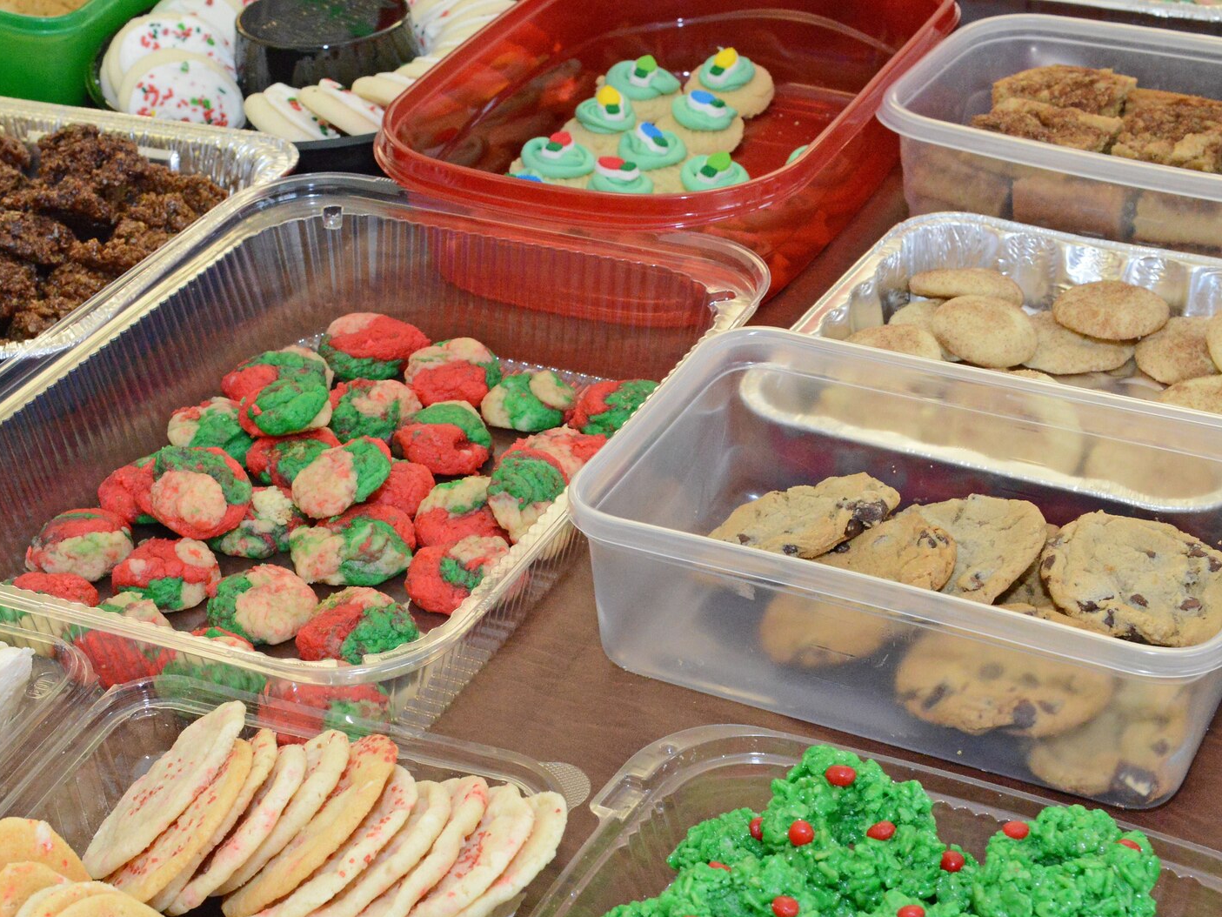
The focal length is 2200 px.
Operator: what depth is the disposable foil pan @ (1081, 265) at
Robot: The camera is 86.4 cm from the disposable foil pan @ (1081, 265).
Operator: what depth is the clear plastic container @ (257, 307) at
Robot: The camera is 94.5 cm from the clear plastic container @ (257, 307).
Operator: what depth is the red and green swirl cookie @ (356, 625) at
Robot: The camera is 74.8 cm from the red and green swirl cookie @ (356, 625).
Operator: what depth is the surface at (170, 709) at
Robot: The camera is 69.9 cm from the surface at (170, 709).
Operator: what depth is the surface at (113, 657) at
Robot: The camera is 72.1 cm from the surface at (113, 657).
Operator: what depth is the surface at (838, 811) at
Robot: The camera is 63.4 cm from the surface at (838, 811).
